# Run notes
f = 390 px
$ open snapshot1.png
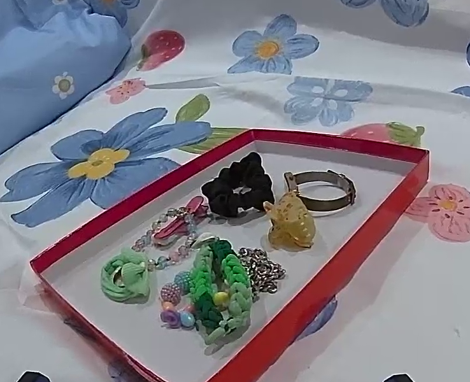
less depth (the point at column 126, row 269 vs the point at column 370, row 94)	the point at column 126, row 269
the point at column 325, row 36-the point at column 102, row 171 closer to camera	the point at column 102, row 171
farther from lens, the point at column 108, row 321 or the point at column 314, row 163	the point at column 314, row 163
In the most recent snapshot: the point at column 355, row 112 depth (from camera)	463 mm
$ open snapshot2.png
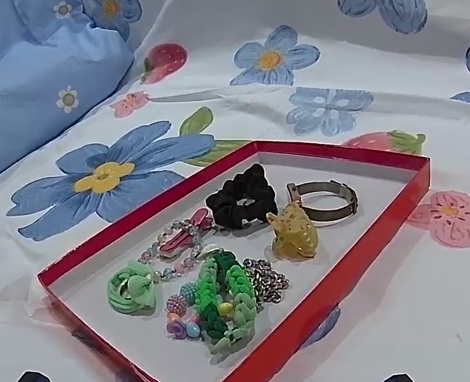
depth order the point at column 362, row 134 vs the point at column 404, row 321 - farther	the point at column 362, row 134
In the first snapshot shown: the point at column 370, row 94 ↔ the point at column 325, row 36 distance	159 mm
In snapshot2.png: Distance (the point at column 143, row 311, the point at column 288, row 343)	118 mm
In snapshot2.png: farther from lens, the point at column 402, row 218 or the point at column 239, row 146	the point at column 239, row 146
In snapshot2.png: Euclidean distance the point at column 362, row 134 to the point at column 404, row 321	281 mm
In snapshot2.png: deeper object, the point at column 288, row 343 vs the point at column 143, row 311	the point at column 143, row 311
